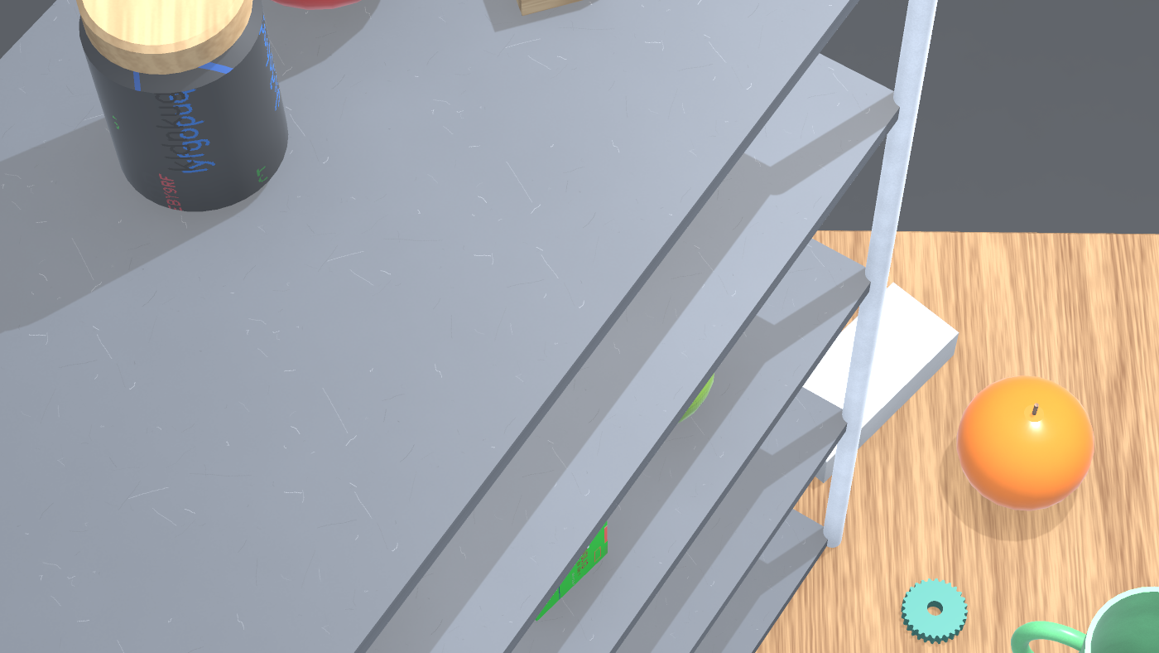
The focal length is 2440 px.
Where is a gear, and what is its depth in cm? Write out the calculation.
Location: (930, 622)
Endpoints: (903, 598), (963, 624)
Size in pixels = √((963 - 903)² + (624 - 598)²) = 65 px
Physical size ≈ 3.7 cm
Depth = focal length × physical size / size in pixels = 2440 × 3.7 / 65 = 138.9 cm
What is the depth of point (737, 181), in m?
1.036
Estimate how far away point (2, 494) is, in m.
0.805
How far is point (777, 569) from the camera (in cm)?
142.0
